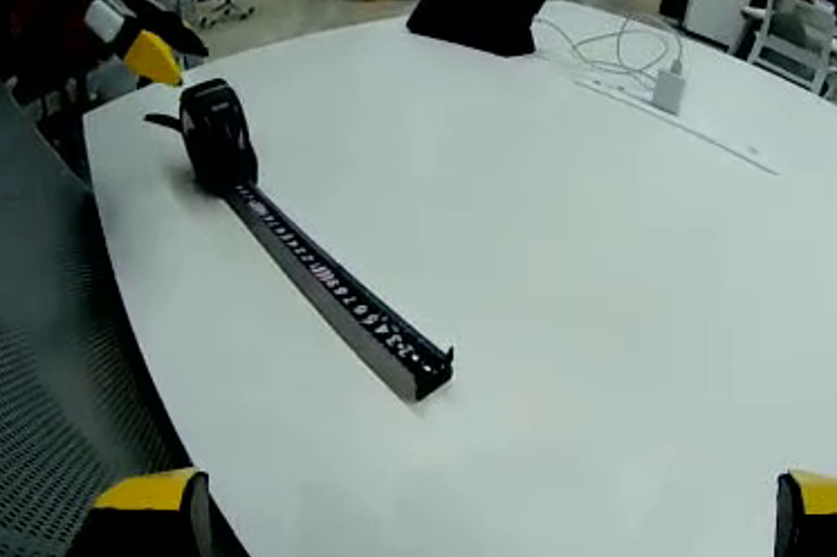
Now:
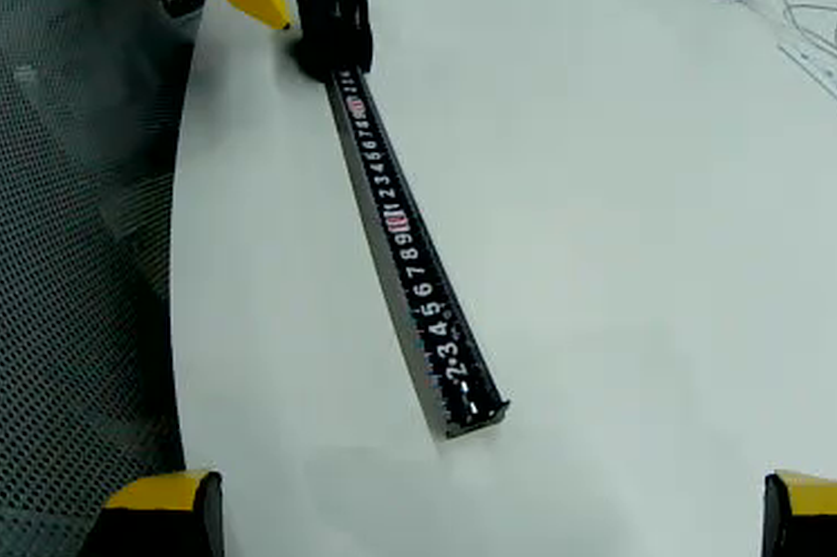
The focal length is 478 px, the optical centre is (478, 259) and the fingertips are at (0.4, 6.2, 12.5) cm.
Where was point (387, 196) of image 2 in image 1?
[308, 260]
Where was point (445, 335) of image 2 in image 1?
[388, 332]
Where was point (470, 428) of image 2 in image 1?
[431, 388]
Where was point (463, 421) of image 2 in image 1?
[425, 382]
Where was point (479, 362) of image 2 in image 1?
[420, 339]
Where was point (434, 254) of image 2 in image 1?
[359, 285]
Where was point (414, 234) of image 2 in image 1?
[338, 278]
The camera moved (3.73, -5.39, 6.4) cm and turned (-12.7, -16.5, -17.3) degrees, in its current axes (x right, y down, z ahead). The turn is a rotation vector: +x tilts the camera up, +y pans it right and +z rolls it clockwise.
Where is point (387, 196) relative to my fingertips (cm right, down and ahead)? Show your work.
Match in image 1: (308, 260)
Lens distortion: too large to triangulate
Depth ~ 23.7 cm
Right of the camera = (x - centre x) * depth / focal length = (387 - 478) * 23.7 / 478 = -4.5 cm
Down from the camera = (y - centre y) * depth / focal length = (196 - 259) * 23.7 / 478 = -3.1 cm
Offset = (right, down, depth) - fingertips = (-4.5, -3.1, 23.7) - (0.4, 6.2, 12.5) = (-4.9, -9.3, 11.2) cm
Would closing now pinch that exact spot? no
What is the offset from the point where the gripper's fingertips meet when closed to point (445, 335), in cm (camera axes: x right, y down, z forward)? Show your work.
Match in image 1: (388, 332)
Lens distortion: small
With the camera's turn undone = (388, 332) rotated by (12.7, 16.5, 17.3) degrees = (524, 217)
Shift in y = 217 - 335 = -118 px
Pixels from centre = 217 - 259 = -42 px
Depth = (focal length * move down - pixels from centre * move ahead) / shift = (478 * (-5.39) - (-42) * 6.4) / (-118) = (-2576.42 - (-268.8)) / (-118) = -2307.62 / (-118) = 19.6 cm
Right of the camera = (x - centre x) * depth / focal length = (445 - 478) * 19.6 / 478 = -1.4 cm
Down from the camera = (y - centre y) * depth / focal length = (335 - 259) * 19.6 / 478 = 3.1 cm
Offset = (right, down, depth) - fingertips = (-1.4, 3.1, 19.6) - (0.4, 6.2, 12.5) = (-1.8, -3.1, 7.1) cm
Would closing now pinch that exact spot? no
